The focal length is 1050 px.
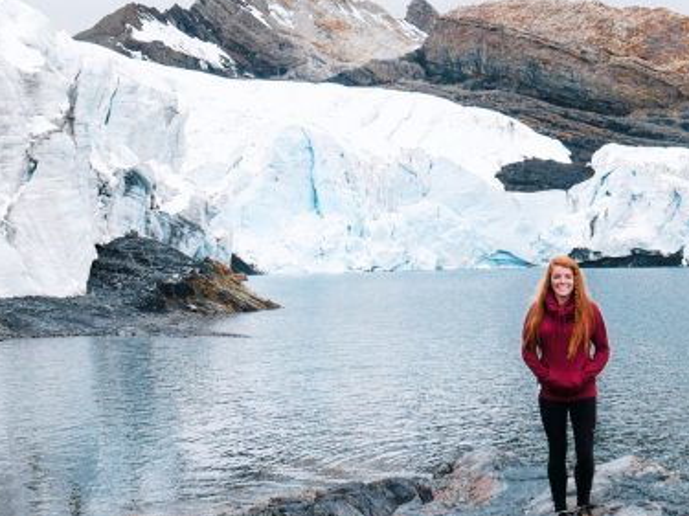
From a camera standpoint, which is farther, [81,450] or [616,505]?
[81,450]

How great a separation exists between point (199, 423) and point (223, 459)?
358 cm

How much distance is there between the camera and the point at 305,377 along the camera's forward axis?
2694cm

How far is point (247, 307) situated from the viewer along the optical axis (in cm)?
5001

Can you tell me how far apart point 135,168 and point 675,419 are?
3648 centimetres

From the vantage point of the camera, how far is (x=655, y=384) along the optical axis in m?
25.1

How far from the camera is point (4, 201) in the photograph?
37997 millimetres

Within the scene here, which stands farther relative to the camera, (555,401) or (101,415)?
(101,415)

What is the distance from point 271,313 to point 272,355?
17599mm

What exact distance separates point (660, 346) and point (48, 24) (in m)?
30.5

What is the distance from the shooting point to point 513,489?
9.58 meters

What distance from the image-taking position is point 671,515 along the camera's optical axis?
790cm

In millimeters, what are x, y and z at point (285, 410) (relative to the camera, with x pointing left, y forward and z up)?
(1221, 21695, -3159)

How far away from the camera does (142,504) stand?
13.6 m

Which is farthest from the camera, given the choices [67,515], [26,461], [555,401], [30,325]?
[30,325]

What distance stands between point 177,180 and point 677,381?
131 ft

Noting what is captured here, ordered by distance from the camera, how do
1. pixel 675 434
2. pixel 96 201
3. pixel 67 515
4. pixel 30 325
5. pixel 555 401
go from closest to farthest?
1. pixel 555 401
2. pixel 67 515
3. pixel 675 434
4. pixel 30 325
5. pixel 96 201

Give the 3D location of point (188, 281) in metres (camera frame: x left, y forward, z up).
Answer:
(6.87, 45.91, -1.05)

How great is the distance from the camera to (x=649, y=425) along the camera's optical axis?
1991 cm

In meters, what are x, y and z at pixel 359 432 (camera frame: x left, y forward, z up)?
(-0.26, 19.10, -3.18)

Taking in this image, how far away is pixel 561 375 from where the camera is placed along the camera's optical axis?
774 cm

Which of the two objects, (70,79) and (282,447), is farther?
(70,79)

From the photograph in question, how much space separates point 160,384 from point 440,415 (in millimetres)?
7389
